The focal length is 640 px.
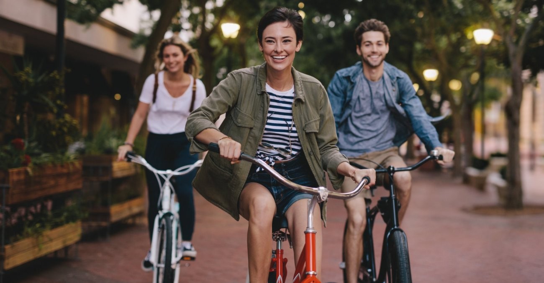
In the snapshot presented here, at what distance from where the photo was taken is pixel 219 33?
19984 mm

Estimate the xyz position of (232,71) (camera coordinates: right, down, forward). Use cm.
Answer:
(-21, -38, 344)

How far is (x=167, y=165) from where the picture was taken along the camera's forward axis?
5.49 metres

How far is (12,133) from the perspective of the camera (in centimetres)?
643

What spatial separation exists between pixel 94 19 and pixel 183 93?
701cm

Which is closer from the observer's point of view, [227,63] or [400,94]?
[400,94]

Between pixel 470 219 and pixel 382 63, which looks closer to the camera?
pixel 382 63

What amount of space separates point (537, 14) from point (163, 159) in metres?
9.39

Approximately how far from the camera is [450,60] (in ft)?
79.4

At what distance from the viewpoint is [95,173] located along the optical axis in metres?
8.39

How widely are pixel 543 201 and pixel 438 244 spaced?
336 inches

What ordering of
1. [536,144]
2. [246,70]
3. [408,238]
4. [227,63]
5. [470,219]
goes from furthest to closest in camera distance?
[536,144] → [227,63] → [470,219] → [408,238] → [246,70]

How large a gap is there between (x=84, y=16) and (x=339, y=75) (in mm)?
7783

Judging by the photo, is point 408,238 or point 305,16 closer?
point 408,238

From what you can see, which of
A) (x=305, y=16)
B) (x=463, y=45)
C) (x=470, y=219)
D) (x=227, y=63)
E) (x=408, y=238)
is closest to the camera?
(x=408, y=238)

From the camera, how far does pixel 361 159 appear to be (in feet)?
15.2

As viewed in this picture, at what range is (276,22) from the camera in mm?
3311

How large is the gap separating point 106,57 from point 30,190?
18.3m

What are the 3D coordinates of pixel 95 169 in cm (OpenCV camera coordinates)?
(-232, 36, 841)

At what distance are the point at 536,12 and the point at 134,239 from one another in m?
9.50

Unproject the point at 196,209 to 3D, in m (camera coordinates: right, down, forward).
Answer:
(-1.44, 1.29, 12.15)

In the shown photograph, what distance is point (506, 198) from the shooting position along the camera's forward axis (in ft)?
42.4

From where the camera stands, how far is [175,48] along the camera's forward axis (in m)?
5.38
